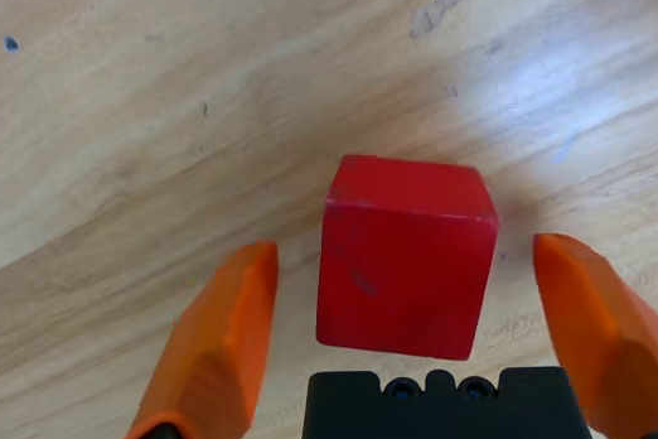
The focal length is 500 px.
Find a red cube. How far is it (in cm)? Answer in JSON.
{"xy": [405, 255], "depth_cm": 11.5}
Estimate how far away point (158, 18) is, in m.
0.14
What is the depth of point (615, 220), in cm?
15.1
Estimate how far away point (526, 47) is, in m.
0.13
